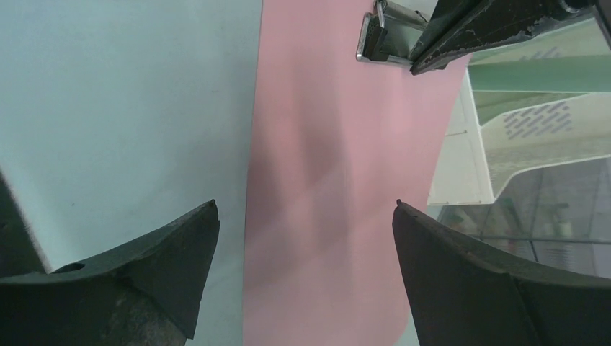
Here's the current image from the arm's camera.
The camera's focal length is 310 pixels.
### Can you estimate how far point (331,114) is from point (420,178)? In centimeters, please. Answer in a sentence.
Point (331,114) lies at a distance from point (420,178) of about 13.8 cm.

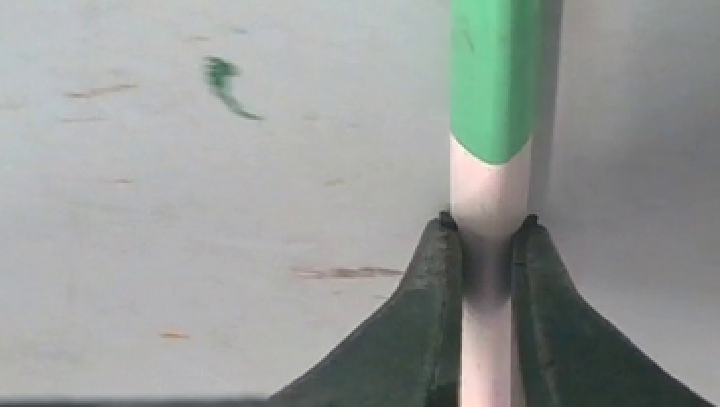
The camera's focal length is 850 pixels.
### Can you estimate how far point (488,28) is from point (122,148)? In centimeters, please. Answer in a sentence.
Point (488,28) lies at a distance from point (122,148) of about 6.3 cm.

